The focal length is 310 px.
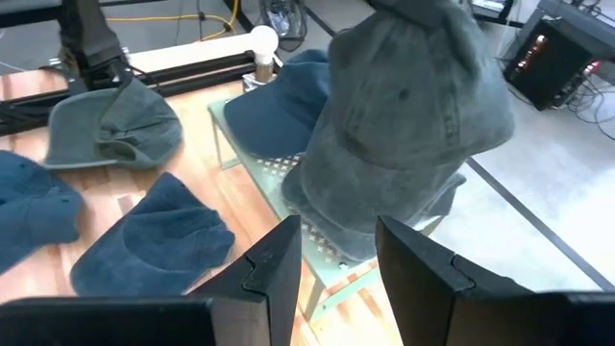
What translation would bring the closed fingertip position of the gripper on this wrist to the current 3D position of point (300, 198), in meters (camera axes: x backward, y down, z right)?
(-0.234, 0.009, -0.025)

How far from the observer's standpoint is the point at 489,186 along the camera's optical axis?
1.830m

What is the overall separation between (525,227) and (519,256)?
0.205m

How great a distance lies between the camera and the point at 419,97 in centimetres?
22.3

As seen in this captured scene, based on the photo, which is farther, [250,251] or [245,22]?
[245,22]

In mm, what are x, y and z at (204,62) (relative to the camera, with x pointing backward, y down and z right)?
(-752, -268, -266)

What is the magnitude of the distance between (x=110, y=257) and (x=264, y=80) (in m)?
0.465

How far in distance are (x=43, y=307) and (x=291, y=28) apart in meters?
2.393

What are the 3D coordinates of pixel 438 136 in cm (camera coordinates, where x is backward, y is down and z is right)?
(-22.7, -2.7, 9.1)

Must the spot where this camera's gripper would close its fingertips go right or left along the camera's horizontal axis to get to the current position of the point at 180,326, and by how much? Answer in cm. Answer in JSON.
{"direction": "left", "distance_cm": 2.6}

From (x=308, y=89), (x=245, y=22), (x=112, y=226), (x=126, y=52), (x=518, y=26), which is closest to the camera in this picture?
(x=308, y=89)

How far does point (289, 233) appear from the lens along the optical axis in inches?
3.48

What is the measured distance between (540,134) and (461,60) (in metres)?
2.543

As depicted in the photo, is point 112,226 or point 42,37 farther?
point 42,37

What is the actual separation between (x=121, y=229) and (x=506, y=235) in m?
1.775

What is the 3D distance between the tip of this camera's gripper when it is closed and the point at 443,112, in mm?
150

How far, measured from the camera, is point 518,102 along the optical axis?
7.979 feet

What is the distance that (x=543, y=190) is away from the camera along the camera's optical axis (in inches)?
74.24

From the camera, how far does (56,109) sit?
554 mm

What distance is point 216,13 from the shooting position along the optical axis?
250.4 centimetres

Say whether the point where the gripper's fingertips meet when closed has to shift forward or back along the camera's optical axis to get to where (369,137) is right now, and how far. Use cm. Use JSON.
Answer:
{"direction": "forward", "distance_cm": 13.7}

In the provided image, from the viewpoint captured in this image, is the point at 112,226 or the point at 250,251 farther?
the point at 112,226

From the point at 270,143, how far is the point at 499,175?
1.922m

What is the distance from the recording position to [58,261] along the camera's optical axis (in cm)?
44.4

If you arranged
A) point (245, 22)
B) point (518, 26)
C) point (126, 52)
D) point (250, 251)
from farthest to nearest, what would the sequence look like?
1. point (518, 26)
2. point (245, 22)
3. point (126, 52)
4. point (250, 251)

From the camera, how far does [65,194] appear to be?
46.7 cm

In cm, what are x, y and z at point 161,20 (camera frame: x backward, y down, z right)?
(-234.9, -116.1, -115.5)
